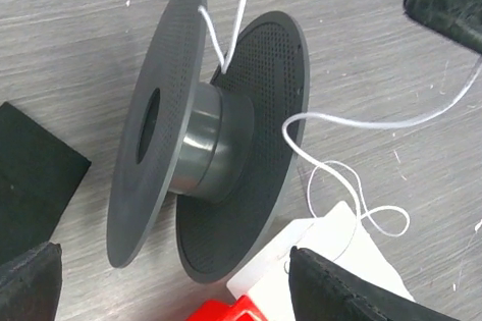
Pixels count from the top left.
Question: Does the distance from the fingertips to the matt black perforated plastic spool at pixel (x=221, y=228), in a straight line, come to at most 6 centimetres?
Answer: No.

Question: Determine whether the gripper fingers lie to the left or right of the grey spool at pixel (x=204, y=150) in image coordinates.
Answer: Left.

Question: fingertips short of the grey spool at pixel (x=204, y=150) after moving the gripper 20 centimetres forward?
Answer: No.

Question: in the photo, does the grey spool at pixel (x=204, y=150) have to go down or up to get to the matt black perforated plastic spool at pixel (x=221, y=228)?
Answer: Down.

